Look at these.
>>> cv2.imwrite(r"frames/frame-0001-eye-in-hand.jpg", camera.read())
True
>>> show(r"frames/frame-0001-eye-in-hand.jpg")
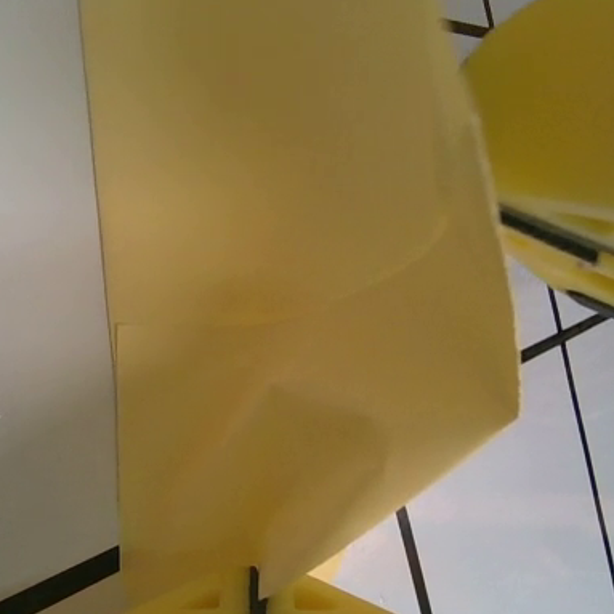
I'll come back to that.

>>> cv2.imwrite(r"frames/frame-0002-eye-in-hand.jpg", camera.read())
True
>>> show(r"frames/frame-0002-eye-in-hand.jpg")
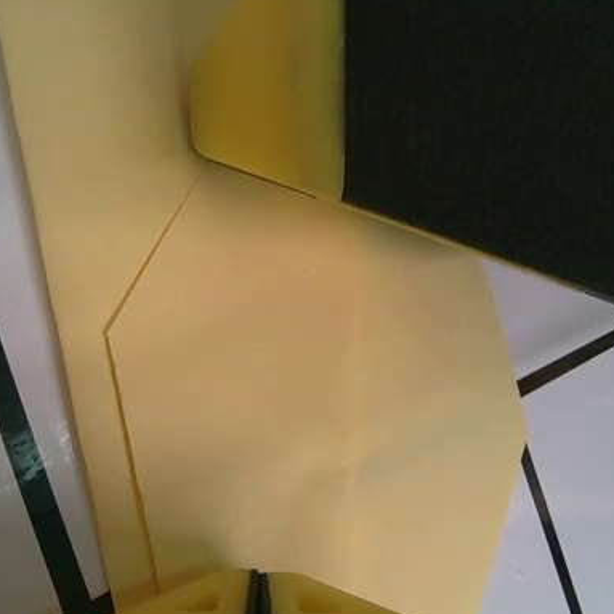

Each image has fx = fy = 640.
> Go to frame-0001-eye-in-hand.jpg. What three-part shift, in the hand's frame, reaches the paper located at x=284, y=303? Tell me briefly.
0.5 cm to the right, 2.8 cm up and 5.2 cm forward.
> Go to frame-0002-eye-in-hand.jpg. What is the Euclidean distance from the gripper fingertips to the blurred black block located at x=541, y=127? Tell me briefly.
Something like 7.2 cm.
